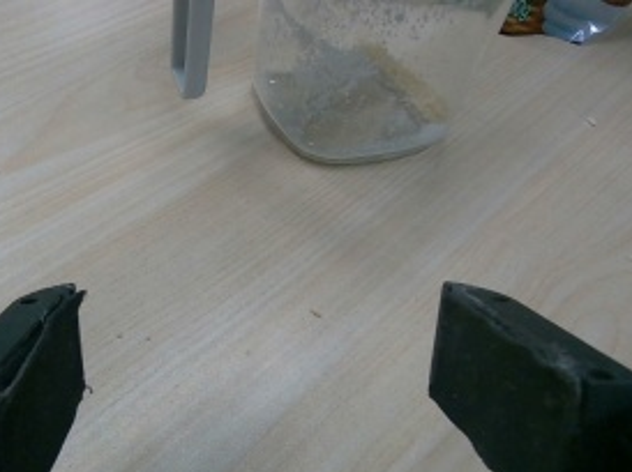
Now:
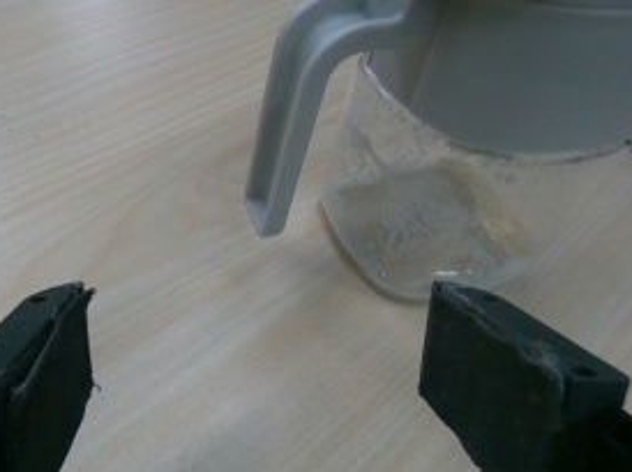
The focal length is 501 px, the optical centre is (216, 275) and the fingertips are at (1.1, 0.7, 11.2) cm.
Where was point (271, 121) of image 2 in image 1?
out of view
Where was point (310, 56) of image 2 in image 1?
out of view
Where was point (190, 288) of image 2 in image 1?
[123, 157]
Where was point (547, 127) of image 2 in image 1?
out of view
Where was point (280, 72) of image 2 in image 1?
out of view
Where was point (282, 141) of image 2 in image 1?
out of view
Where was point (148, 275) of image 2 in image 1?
[85, 147]
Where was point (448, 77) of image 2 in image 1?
out of view
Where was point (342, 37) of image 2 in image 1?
out of view
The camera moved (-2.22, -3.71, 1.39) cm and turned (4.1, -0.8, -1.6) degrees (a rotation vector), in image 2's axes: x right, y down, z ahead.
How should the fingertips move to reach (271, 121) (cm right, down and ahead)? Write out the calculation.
Same point in image 1: out of view, so can't triangulate
Depth by eye ≈ 14.8 cm
Right of the camera = (x - centre x) × depth / focal length = (271 - 216) × 14.8 / 501 = 1.6 cm
Down from the camera = (y - centre y) × depth / focal length = (121 - 275) × 14.8 / 501 = -4.5 cm
Offset = (right, down, depth) - fingertips = (1.6, -4.5, 14.8) - (1.1, 0.7, 11.2) = (0.5, -5.2, 3.6) cm
Between the fingers? no
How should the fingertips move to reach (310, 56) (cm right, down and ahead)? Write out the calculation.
Same point in image 1: out of view, so can't triangulate
Depth by eye ≈ 12.7 cm
Right of the camera = (x - centre x) × depth / focal length = (310 - 216) × 12.7 / 501 = 2.4 cm
Down from the camera = (y - centre y) × depth / focal length = (56 - 275) × 12.7 / 501 = -5.6 cm
Offset = (right, down, depth) - fingertips = (2.4, -5.6, 12.7) - (1.1, 0.7, 11.2) = (1.3, -6.3, 1.5) cm
Between the fingers? no
